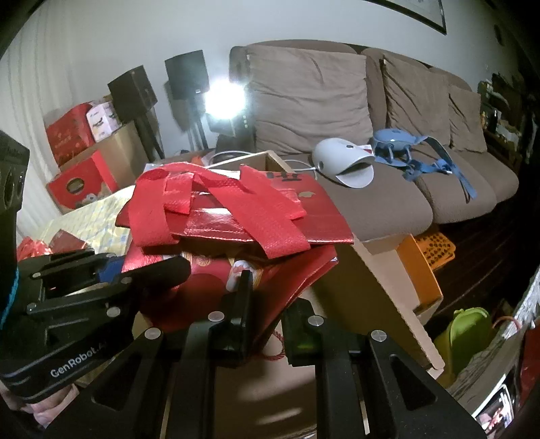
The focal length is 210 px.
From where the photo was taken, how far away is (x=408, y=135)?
2.121 feet

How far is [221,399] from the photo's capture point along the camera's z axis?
0.549ft

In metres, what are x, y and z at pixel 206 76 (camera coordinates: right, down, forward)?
(-0.268, -0.676, 0.751)

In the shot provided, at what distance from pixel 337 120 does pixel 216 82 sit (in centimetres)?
66.5

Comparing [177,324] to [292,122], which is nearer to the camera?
[177,324]

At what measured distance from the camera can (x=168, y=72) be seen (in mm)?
701

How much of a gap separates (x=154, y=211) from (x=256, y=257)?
0.224 feet

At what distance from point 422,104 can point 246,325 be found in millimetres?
1253

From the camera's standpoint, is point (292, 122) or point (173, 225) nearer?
point (173, 225)

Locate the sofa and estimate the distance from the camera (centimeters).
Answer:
(337, 100), 71.6 centimeters

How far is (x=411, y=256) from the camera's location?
1.757 feet

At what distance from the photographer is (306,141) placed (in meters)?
0.749

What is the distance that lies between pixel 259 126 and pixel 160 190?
72.1cm

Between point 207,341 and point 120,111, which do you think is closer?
point 207,341

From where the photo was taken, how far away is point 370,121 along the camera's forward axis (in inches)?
30.76

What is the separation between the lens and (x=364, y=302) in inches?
6.71

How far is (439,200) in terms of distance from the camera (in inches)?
20.80

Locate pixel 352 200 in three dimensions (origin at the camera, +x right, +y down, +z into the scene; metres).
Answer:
(0.253, -0.066, 0.557)
